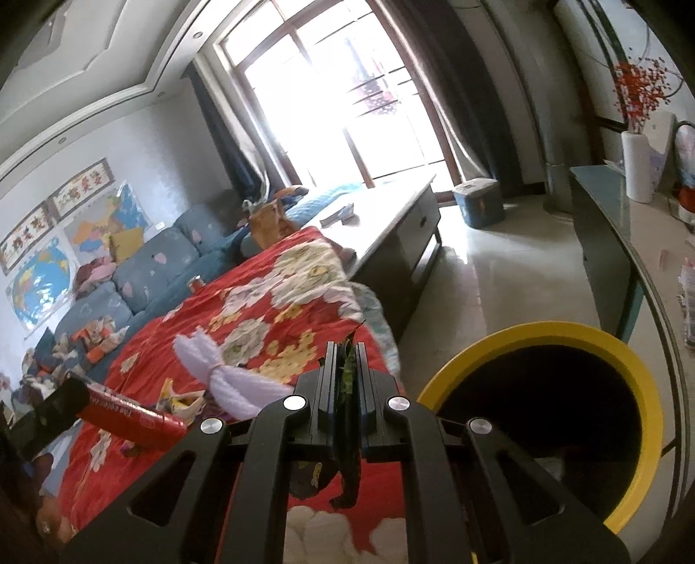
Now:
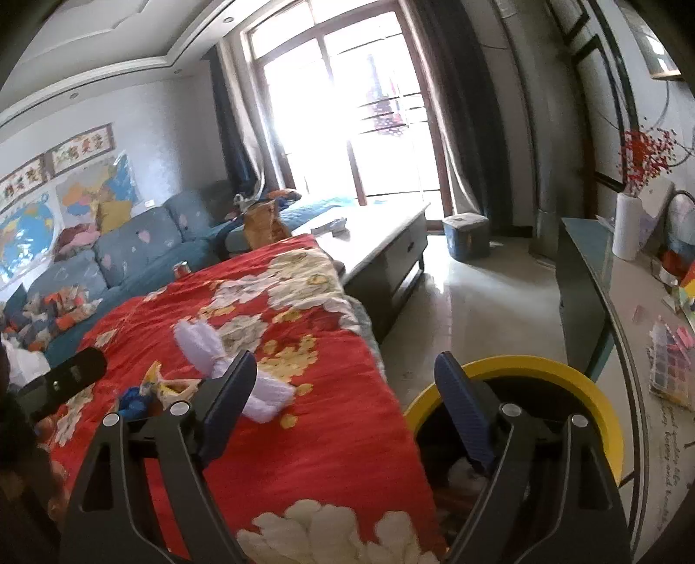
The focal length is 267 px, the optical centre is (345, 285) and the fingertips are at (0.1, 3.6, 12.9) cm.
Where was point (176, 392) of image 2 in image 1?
[186, 406]
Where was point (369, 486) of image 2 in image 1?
[363, 491]
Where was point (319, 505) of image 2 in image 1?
[312, 512]
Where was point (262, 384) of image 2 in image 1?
[257, 387]
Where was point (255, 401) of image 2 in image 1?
[249, 407]
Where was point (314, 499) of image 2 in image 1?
[307, 505]
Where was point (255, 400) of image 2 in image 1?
[249, 406]
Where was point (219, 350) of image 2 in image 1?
[216, 359]
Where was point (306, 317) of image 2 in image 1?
[306, 312]
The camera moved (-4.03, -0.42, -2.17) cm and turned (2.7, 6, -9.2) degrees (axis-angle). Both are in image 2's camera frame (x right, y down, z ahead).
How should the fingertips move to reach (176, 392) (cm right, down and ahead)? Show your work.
Match in image 1: (186, 406)
Lens distortion: too large to triangulate
Estimated depth ≈ 26.1 cm
Right of the camera ≈ -20.9 cm
Down from the camera ≈ 13.2 cm
From the fingertips = (right, down, depth) − fingertips = (-20.9, 13.2, 26.1) − (0.1, 3.6, 12.9) = (-21.0, 9.6, 13.2) cm
Between the fingers? no
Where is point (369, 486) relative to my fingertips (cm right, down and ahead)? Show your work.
Match in image 1: (363, 491)
Lens distortion: too large to triangulate
Estimated depth ≈ 15.0 cm
Right of the camera ≈ 1.7 cm
Down from the camera ≈ 14.3 cm
From the fingertips = (right, down, depth) − fingertips = (1.7, 14.3, 15.0) − (0.1, 3.6, 12.9) = (1.6, 10.7, 2.1) cm
Between the fingers? no
